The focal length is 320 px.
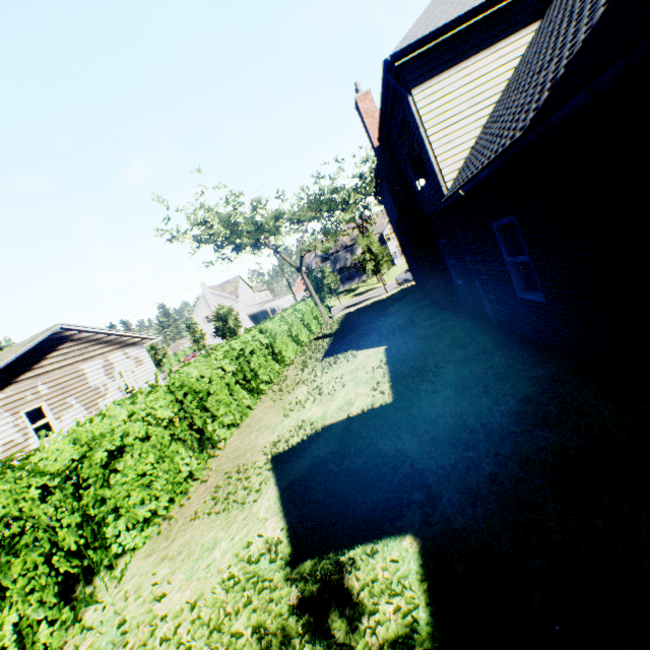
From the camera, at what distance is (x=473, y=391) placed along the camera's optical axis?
19.0ft

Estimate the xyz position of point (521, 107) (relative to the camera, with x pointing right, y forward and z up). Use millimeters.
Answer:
(2797, 4625, 3100)

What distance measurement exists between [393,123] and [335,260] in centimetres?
5311

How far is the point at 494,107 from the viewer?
24.8ft

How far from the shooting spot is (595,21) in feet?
10.7

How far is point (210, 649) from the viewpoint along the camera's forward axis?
10.9ft

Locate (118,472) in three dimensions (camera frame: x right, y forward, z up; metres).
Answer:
(-3.99, 6.27, -2.85)

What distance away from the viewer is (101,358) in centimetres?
1780

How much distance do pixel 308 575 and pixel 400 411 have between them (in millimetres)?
3396

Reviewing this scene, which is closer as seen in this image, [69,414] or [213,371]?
[213,371]

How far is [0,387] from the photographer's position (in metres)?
13.0

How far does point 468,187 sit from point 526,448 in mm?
4199

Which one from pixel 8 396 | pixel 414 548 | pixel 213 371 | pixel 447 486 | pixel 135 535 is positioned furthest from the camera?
pixel 8 396

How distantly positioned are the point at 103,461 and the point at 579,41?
29.6 ft

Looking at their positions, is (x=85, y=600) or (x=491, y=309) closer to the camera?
(x=85, y=600)

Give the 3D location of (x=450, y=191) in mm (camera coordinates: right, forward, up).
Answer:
(2898, 7508, 3085)

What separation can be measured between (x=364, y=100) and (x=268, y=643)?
14.7 meters

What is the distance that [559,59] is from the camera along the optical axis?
3.92 metres

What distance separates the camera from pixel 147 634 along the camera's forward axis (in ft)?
12.4

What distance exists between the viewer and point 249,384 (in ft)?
38.0

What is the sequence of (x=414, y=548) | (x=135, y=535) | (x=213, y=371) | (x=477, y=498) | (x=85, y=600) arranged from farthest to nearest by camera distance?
(x=213, y=371), (x=135, y=535), (x=85, y=600), (x=477, y=498), (x=414, y=548)

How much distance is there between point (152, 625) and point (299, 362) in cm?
1182

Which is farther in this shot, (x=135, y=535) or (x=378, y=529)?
(x=135, y=535)
